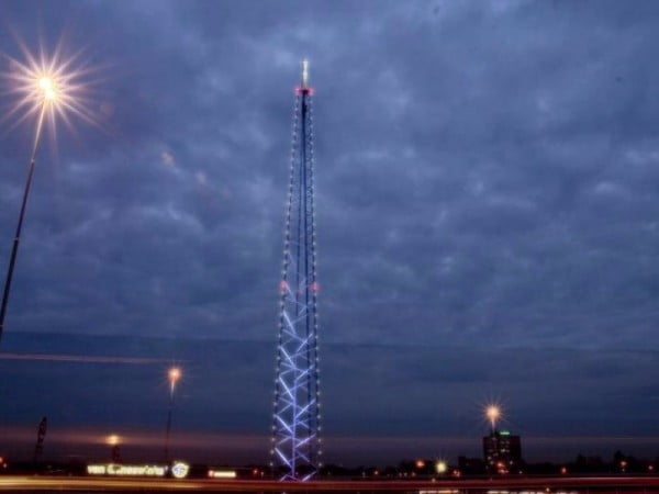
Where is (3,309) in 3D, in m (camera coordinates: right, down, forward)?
(-12.49, 2.38, 22.78)

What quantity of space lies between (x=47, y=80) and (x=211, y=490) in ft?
69.6

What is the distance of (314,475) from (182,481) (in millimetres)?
17437

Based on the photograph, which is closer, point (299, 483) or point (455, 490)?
point (299, 483)

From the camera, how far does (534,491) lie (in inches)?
1625

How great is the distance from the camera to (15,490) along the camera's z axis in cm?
2820

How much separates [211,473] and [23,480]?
117 feet

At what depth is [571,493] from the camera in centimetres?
4466

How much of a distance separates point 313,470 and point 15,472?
44993mm

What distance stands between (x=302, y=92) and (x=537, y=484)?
41.5m

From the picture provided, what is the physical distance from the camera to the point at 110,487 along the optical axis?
96.6 ft

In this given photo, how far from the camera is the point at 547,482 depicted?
160ft

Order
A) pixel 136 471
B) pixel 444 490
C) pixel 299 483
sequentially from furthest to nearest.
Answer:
pixel 136 471 > pixel 444 490 > pixel 299 483

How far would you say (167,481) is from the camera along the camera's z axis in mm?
46500

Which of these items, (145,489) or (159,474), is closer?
(145,489)

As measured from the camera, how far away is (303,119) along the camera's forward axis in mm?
61625

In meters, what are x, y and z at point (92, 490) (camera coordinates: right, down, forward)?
(-11.52, 11.84, 28.91)

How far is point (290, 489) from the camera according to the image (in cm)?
2562

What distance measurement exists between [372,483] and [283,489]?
326 inches

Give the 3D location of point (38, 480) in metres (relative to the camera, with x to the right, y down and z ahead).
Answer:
(-21.90, 17.59, 44.78)

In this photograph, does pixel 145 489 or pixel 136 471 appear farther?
pixel 136 471

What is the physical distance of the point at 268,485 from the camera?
2848 cm

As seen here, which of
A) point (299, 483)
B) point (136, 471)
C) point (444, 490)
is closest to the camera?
point (299, 483)
